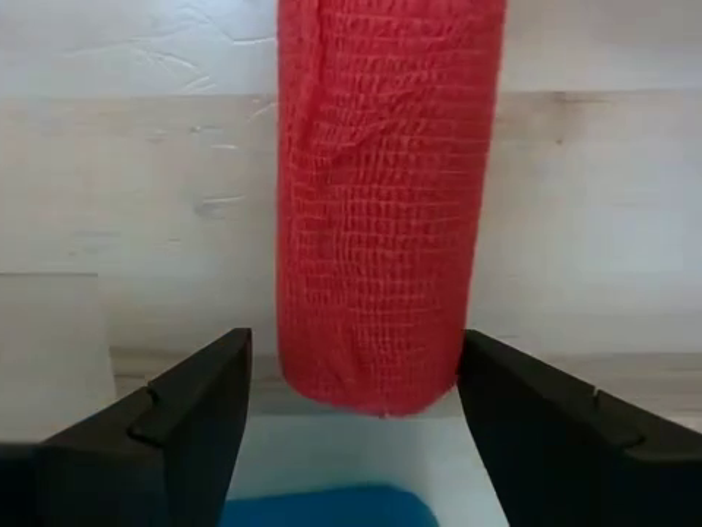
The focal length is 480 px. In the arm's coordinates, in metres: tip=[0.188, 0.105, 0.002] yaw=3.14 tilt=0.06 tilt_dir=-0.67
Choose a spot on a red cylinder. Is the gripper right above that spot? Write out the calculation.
Red cylinder: pixel (389, 191)
Where the gripper would land: (354, 347)
Gap right in the image ~ 0.004 m
Gap up in the image ~ 0.038 m
Image right, in the arm's axes = (cos(yaw), sin(yaw)) = (cos(3.14), sin(3.14)) = (-1.000, 0.002)
Image up, in the arm's axes = (-sin(yaw), cos(yaw)) = (-0.002, -1.000)
Move = gap right * image right + gap up * image up = 0.004 * (-1.000, 0.002) + 0.038 * (-0.002, -1.000) = (-0.004, -0.038) m
Target = tip + move = (0.188, 0.105) + (-0.004, -0.038) = (0.184, 0.067) m
Length of the move = sqrt((-0.004)**2 + (-0.038)**2) = 0.038 m
Lined up (within 0.02 m)? 0.038 >= 0.02, so no
